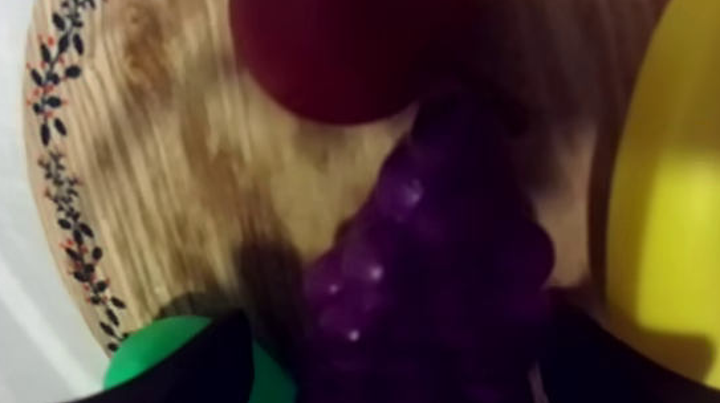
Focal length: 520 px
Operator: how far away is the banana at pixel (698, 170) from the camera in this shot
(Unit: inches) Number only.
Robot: 3.4
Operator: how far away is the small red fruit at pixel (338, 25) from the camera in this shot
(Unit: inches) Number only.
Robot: 3.5
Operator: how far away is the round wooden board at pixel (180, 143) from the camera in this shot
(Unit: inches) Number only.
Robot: 6.4
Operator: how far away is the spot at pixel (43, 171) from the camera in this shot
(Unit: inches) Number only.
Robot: 7.2
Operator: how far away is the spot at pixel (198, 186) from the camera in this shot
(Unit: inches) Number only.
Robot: 6.6
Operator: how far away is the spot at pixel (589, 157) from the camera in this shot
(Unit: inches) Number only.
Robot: 4.9
